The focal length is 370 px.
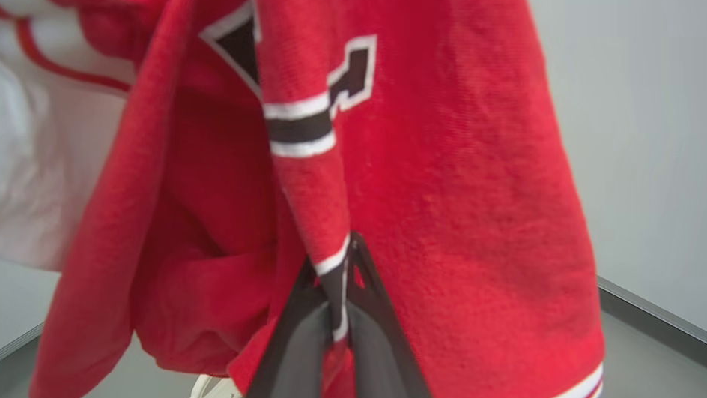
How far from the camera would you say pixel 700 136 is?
0.416 metres

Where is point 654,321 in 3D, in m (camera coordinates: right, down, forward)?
(0.440, 0.179, 0.547)

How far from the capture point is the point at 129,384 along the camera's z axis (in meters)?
0.479

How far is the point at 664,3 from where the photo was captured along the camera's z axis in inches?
15.03

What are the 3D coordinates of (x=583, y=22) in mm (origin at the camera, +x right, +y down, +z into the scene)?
(261, -201, 432)

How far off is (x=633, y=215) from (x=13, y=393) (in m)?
0.880

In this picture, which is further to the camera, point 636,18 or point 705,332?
point 705,332

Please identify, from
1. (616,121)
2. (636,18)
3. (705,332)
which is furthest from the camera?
(705,332)

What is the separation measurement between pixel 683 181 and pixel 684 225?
0.060m

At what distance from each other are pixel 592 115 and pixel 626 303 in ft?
0.975

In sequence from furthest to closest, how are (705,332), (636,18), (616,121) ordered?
(705,332) → (616,121) → (636,18)

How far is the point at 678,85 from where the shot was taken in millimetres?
407

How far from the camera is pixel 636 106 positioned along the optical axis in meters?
0.439

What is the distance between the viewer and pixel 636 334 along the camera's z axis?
0.589 m

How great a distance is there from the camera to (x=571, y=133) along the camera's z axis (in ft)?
1.634

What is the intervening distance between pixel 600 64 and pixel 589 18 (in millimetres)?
53

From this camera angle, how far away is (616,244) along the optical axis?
1.743ft

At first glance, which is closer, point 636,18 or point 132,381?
point 636,18

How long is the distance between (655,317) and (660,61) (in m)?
0.364

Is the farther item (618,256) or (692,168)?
(618,256)

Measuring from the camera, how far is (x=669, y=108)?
42.1 centimetres

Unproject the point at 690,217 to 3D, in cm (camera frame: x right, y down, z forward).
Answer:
(40.8, 2.3, 45.8)

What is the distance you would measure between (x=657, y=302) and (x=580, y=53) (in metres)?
0.366
